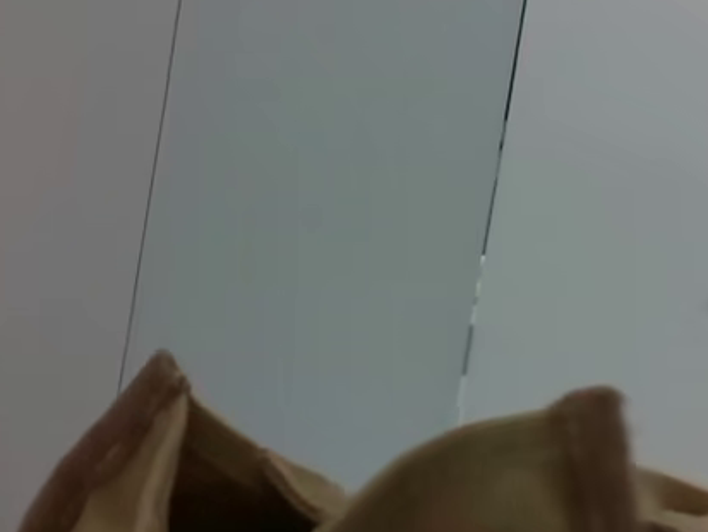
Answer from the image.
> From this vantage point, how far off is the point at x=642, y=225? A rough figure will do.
Somewhere near 87 centimeters.
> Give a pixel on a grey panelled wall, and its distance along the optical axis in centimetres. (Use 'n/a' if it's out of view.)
x=335, y=117, 72 centimeters
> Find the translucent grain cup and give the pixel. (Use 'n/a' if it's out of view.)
n/a
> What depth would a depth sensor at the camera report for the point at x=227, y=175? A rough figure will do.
Looks like 64 centimeters.
